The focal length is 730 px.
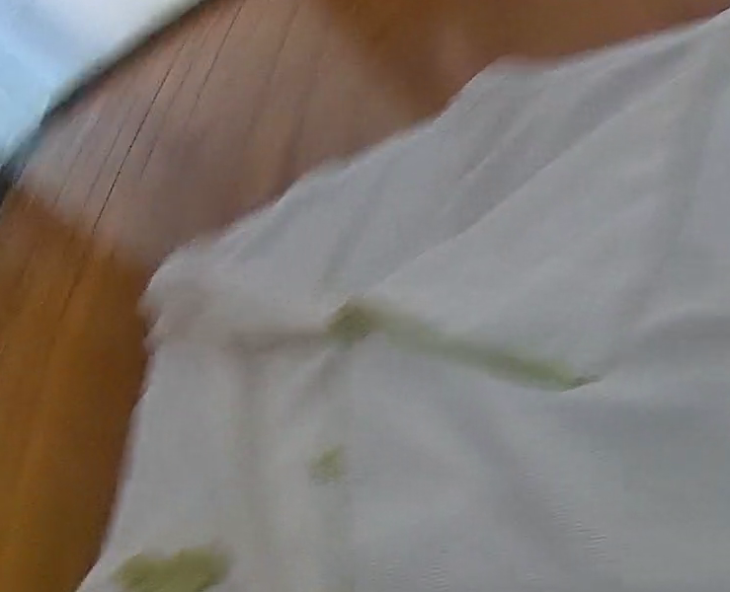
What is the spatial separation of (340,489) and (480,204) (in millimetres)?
171

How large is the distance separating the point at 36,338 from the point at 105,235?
0.426ft

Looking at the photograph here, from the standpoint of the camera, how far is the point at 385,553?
299 mm

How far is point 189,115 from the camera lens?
0.829 m

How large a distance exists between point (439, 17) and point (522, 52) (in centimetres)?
14.1

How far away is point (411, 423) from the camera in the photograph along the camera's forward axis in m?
0.335

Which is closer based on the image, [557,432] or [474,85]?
[557,432]

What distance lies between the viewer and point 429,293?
382 millimetres

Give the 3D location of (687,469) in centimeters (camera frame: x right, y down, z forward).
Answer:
(11.4, 6.0, 24.2)

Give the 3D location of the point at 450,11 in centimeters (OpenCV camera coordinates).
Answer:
(6.2, -24.8, 60.4)

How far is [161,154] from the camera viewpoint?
0.808 m

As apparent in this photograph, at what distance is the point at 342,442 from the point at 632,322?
0.149 m

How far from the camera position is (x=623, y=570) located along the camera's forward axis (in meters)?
0.232

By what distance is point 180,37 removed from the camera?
3.709ft

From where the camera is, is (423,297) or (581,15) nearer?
(423,297)

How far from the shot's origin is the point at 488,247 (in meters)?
0.377

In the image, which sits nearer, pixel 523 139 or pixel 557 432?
pixel 557 432
